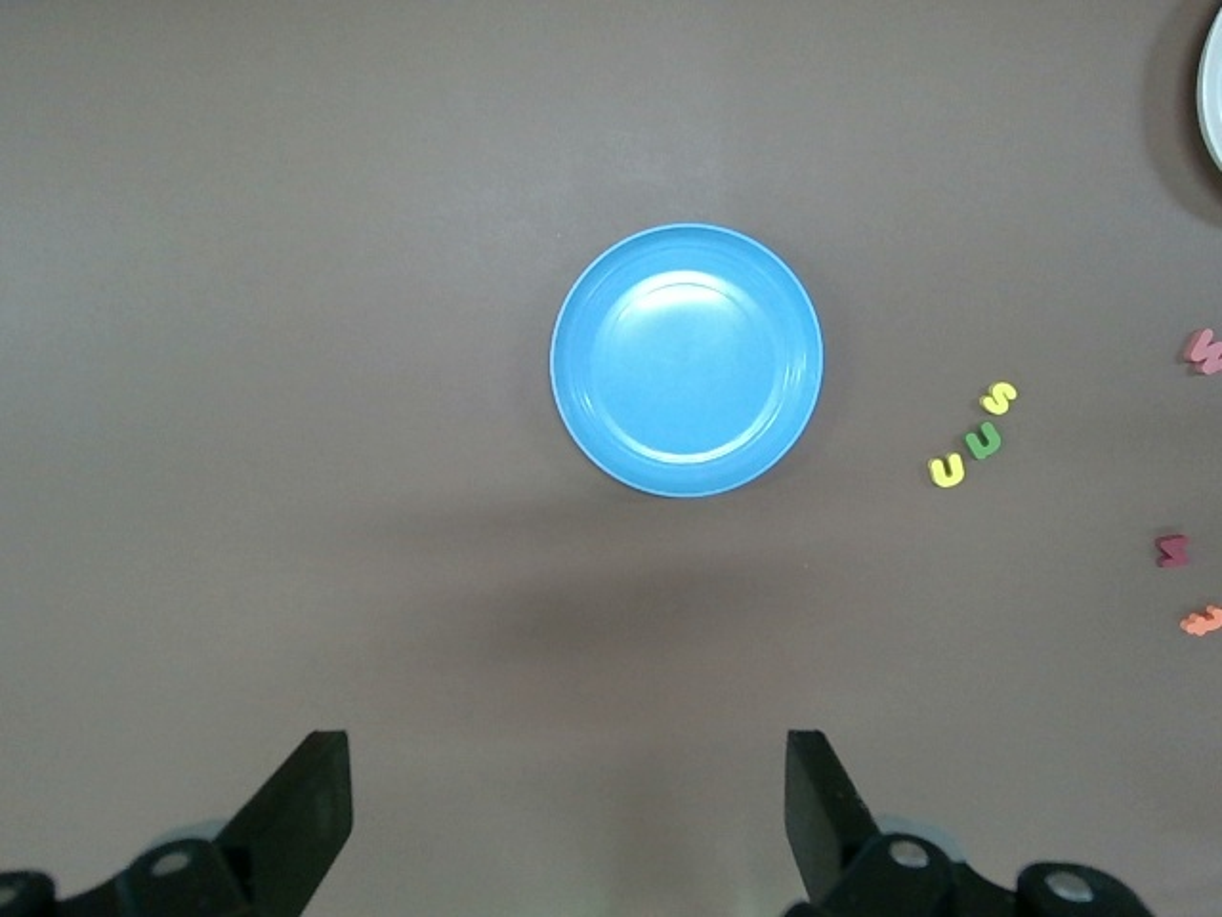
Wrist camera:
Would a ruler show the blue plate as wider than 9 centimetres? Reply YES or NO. YES.
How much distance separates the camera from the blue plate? Around 55.4 centimetres.
